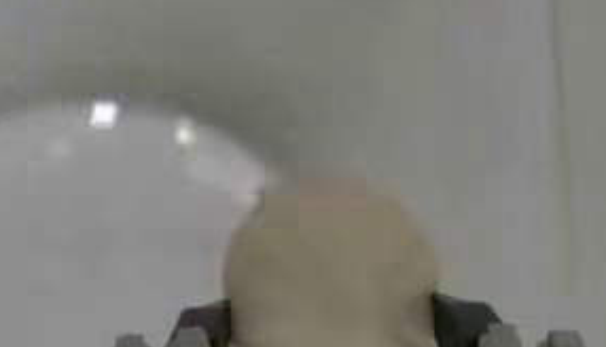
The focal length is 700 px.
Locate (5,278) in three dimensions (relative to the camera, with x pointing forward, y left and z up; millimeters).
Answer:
(398, 169, -59)

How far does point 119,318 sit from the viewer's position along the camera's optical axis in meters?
0.419

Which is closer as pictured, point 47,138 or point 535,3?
point 47,138

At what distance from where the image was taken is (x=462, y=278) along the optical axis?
1.674ft

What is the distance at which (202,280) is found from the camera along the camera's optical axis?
43.7 centimetres

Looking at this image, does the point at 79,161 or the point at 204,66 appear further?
the point at 204,66

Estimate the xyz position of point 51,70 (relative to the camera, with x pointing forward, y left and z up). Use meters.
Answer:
(0.420, 0.152, 0.062)

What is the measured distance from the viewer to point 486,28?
1.742 feet

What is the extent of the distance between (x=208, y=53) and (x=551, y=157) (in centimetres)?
27.9

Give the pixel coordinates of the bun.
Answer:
[329, 282]

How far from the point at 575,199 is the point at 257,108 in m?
0.264

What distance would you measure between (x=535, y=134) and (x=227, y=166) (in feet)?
0.819

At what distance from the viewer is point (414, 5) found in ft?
1.673

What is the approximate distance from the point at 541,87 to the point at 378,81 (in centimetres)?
14.2

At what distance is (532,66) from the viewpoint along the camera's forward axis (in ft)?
1.784

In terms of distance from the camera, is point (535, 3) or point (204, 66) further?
point (535, 3)

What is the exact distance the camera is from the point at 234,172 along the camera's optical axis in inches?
17.24

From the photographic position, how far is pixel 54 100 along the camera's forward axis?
0.419 m
